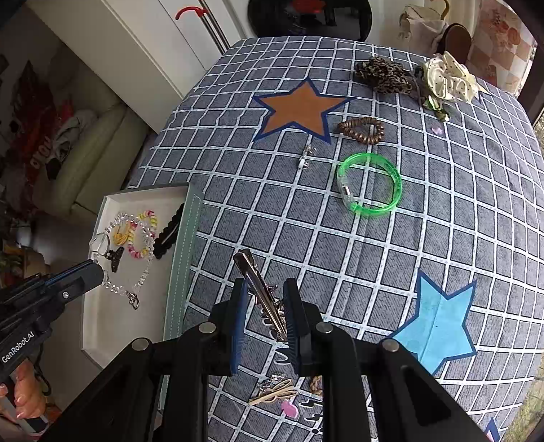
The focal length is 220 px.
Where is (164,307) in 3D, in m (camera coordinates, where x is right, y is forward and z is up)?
(-0.139, 0.247, -0.112)

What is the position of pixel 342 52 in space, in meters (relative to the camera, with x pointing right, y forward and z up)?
(0.147, 0.338, 0.345)

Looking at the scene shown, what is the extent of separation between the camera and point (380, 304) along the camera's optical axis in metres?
0.193

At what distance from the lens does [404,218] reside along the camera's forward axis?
0.705ft

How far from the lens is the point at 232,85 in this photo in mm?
370

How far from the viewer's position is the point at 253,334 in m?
0.215

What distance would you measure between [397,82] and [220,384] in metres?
0.446

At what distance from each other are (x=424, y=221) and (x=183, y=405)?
259mm

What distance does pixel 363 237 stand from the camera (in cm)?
22.0

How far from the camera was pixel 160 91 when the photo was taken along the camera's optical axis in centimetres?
70.4

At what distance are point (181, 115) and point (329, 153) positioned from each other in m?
0.294

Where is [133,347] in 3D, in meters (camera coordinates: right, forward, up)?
(-0.050, 0.059, -0.045)

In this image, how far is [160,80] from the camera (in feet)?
2.132

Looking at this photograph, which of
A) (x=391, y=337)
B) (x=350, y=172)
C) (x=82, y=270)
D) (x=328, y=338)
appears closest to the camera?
(x=328, y=338)

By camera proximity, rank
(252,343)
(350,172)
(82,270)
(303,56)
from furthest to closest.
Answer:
(303,56) > (350,172) > (252,343) > (82,270)

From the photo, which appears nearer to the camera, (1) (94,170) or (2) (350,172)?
(2) (350,172)

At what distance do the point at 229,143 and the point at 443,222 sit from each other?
1.002ft

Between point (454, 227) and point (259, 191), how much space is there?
0.799 feet

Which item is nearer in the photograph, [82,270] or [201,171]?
[82,270]

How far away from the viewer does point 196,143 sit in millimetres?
337

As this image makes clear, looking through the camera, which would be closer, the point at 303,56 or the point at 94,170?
the point at 303,56

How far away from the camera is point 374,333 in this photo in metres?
0.184

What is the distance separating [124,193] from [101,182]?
2.679 feet
